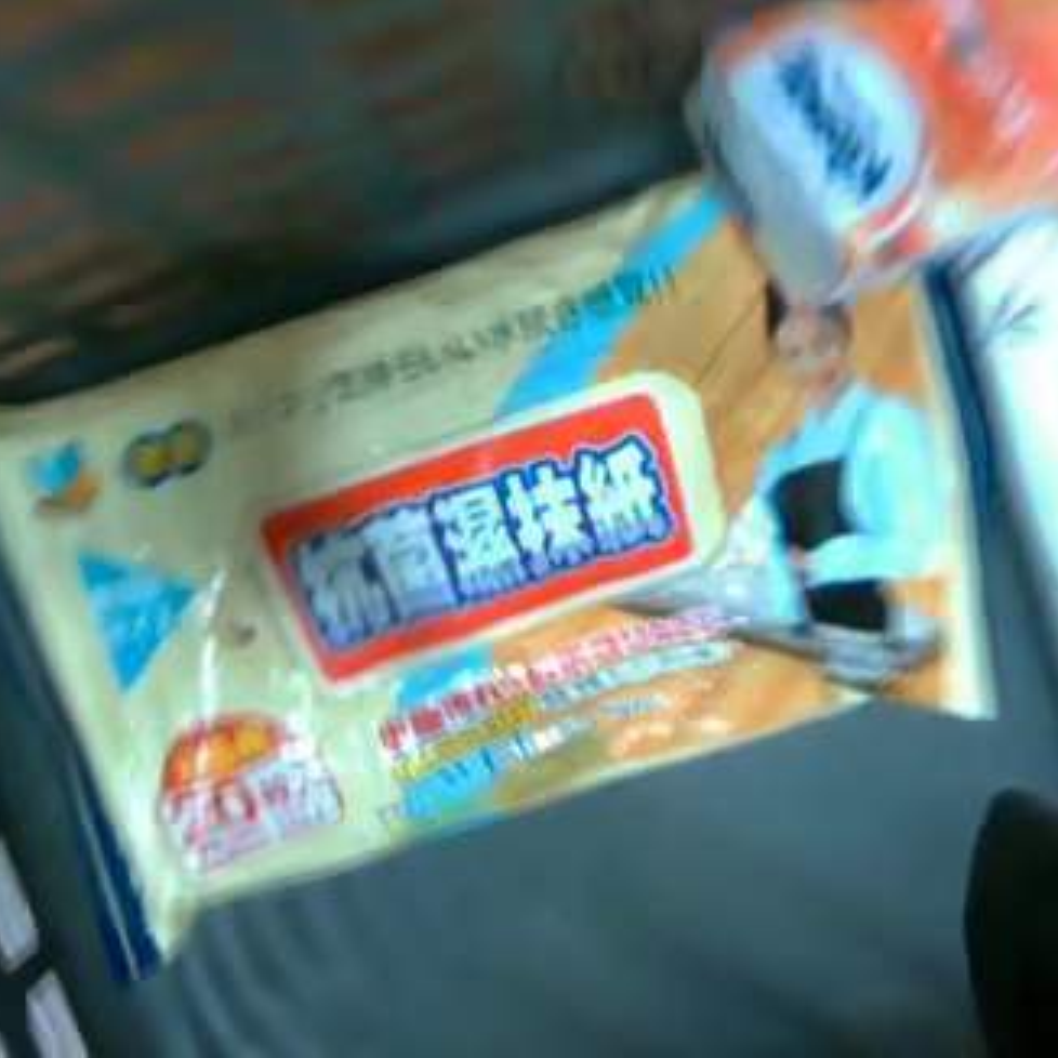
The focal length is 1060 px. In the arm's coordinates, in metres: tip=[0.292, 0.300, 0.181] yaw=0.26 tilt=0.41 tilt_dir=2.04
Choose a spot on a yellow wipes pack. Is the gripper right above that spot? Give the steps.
Yellow wipes pack: at (517, 533)
Going straight down, the gripper lands at: (494, 602)
Offset right in the picture ~ 0.004 m
Offset up in the picture ~ 0.014 m
Picture right, in the arm's axes = (cos(yaw), sin(yaw)) = (cos(0.26), sin(0.26)) = (0.966, 0.257)
Picture up, in the arm's axes = (-sin(yaw), cos(yaw)) = (-0.257, 0.966)
Move = offset right * picture right + offset up * picture up = 0.004 * (0.966, 0.257) + 0.014 * (-0.257, 0.966) = (0.000, 0.015) m
Target = tip + move = (0.292, 0.300) + (0.000, 0.015) = (0.292, 0.315) m
Length of the move = sqrt(0.000**2 + 0.015**2) = 0.015 m
Lined up (within 0.02 m)? 0.015 < 0.02, so yes
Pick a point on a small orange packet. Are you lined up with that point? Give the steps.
Small orange packet: at (929, 102)
Going straight down, the gripper lands at: (494, 602)
Offset right in the picture ~ 0.080 m
Offset up in the picture ~ 0.097 m
Picture right, in the arm's axes = (cos(yaw), sin(yaw)) = (cos(0.26), sin(0.26)) = (0.966, 0.257)
Picture up, in the arm's axes = (-sin(yaw), cos(yaw)) = (-0.257, 0.966)
Move = offset right * picture right + offset up * picture up = 0.080 * (0.966, 0.257) + 0.097 * (-0.257, 0.966) = (0.052, 0.114) m
Target = tip + move = (0.292, 0.300) + (0.052, 0.114) = (0.344, 0.414) m
Length of the move = sqrt(0.052**2 + 0.114**2) = 0.125 m
Lined up (within 0.02 m)? 0.125 >= 0.02, so no
